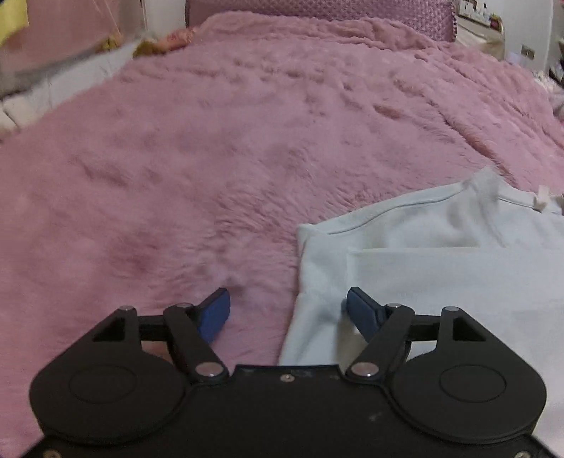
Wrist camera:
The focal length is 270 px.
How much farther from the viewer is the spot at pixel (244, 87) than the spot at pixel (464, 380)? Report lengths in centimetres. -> roughly 39.0 cm
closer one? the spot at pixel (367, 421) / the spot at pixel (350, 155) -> the spot at pixel (367, 421)
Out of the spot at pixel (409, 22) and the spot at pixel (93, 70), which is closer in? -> the spot at pixel (93, 70)
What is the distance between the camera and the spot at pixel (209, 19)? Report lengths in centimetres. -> roughly 116.7 cm
